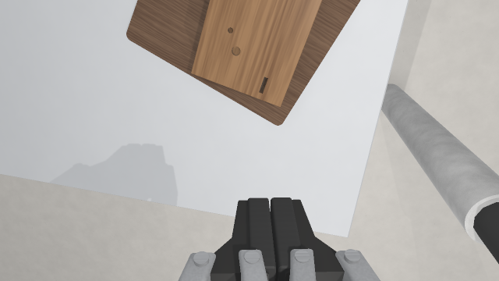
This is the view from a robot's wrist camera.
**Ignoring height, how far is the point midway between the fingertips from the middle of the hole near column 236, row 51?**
8.5cm.

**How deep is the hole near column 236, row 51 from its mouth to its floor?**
0.6cm.

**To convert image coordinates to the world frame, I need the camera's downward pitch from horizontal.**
66°.

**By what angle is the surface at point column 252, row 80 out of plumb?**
90°.

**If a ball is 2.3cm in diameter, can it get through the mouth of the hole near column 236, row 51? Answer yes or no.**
No.

